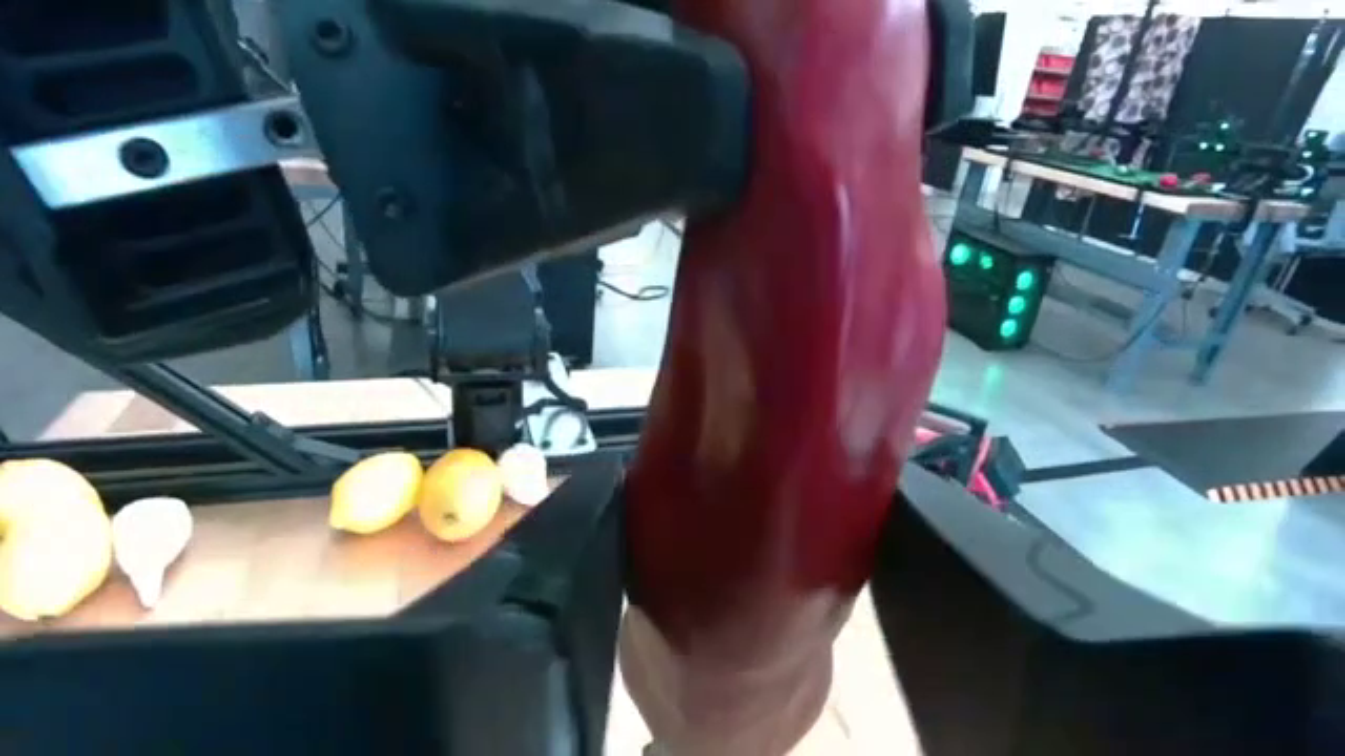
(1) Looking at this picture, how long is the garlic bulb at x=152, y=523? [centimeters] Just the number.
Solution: 6.5
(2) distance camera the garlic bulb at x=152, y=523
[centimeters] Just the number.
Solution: 41.7
